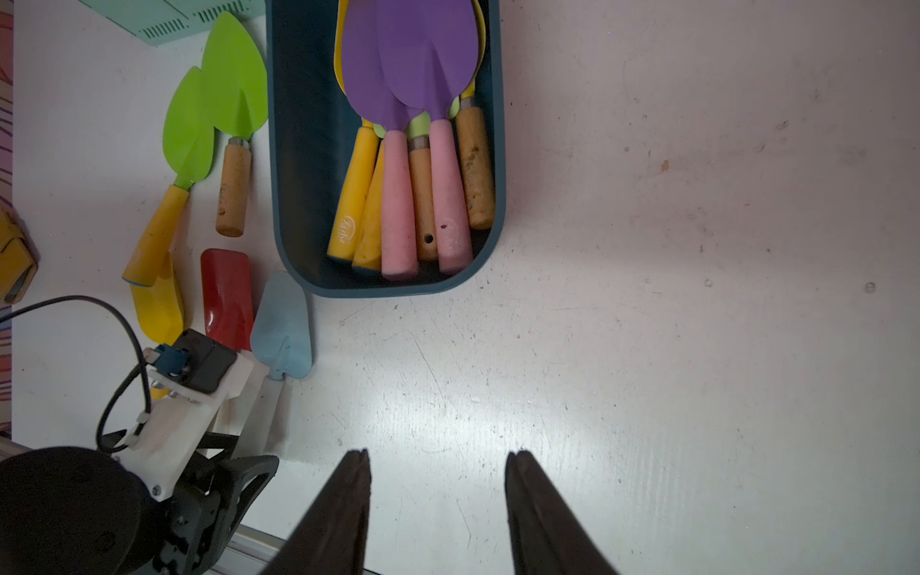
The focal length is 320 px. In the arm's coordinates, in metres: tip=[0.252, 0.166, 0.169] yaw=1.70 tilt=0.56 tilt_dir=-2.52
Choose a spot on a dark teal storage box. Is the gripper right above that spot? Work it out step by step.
Dark teal storage box: pixel (314, 122)
Spot straight below the gripper: (506, 363)
Gap right in the image ≈ -0.153 m
Gap up in the image ≈ 0.181 m
Image right, in the arm's axes = (cos(yaw), sin(yaw)) = (cos(1.70), sin(1.70)) = (-0.129, 0.992)
Image up, in the arm's axes = (-sin(yaw), cos(yaw)) = (-0.992, -0.129)
Move = gap right * image right + gap up * image up = -0.153 * (-0.129, 0.992) + 0.181 * (-0.992, -0.129) = (-0.160, -0.175) m
Target = tip + move = (0.252, 0.166) + (-0.160, -0.175) = (0.092, -0.009) m
Distance to move = sqrt((-0.160)^2 + (-0.175)^2) = 0.237 m
Lined up (within 0.02 m)? 0.237 >= 0.02, so no
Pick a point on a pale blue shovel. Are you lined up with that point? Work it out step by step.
Pale blue shovel: pixel (279, 340)
Spot straight below the gripper: (506, 363)
Gap right in the image ≈ -0.206 m
Gap up in the image ≈ 0.010 m
Image right, in the arm's axes = (cos(yaw), sin(yaw)) = (cos(1.70), sin(1.70)) = (-0.129, 0.992)
Image up, in the arm's axes = (-sin(yaw), cos(yaw)) = (-0.992, -0.129)
Move = gap right * image right + gap up * image up = -0.206 * (-0.129, 0.992) + 0.010 * (-0.992, -0.129) = (0.017, -0.206) m
Target = tip + move = (0.252, 0.166) + (0.017, -0.206) = (0.269, -0.040) m
Distance to move = sqrt(0.017^2 + (-0.206)^2) = 0.207 m
Lined up (within 0.02 m)? 0.207 >= 0.02, so no
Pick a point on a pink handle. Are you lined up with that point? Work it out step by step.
Pink handle: pixel (452, 222)
Spot straight below the gripper: (506, 363)
Gap right in the image ≈ -0.033 m
Gap up in the image ≈ 0.096 m
Image right, in the arm's axes = (cos(yaw), sin(yaw)) = (cos(1.70), sin(1.70)) = (-0.129, 0.992)
Image up, in the arm's axes = (-sin(yaw), cos(yaw)) = (-0.992, -0.129)
Move = gap right * image right + gap up * image up = -0.033 * (-0.129, 0.992) + 0.096 * (-0.992, -0.129) = (-0.091, -0.045) m
Target = tip + move = (0.252, 0.166) + (-0.091, -0.045) = (0.161, 0.121) m
Distance to move = sqrt((-0.091)^2 + (-0.045)^2) = 0.102 m
Lined up (within 0.02 m)? 0.102 >= 0.02, so no
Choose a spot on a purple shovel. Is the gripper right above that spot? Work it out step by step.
Purple shovel: pixel (429, 34)
Spot straight below the gripper: (506, 363)
Gap right in the image ≈ -0.047 m
Gap up in the image ≈ 0.218 m
Image right, in the arm's axes = (cos(yaw), sin(yaw)) = (cos(1.70), sin(1.70)) = (-0.129, 0.992)
Image up, in the arm's axes = (-sin(yaw), cos(yaw)) = (-0.992, -0.129)
Move = gap right * image right + gap up * image up = -0.047 * (-0.129, 0.992) + 0.218 * (-0.992, -0.129) = (-0.210, -0.075) m
Target = tip + move = (0.252, 0.166) + (-0.210, -0.075) = (0.042, 0.091) m
Distance to move = sqrt((-0.210)^2 + (-0.075)^2) = 0.223 m
Lined up (within 0.02 m)? 0.223 >= 0.02, so no
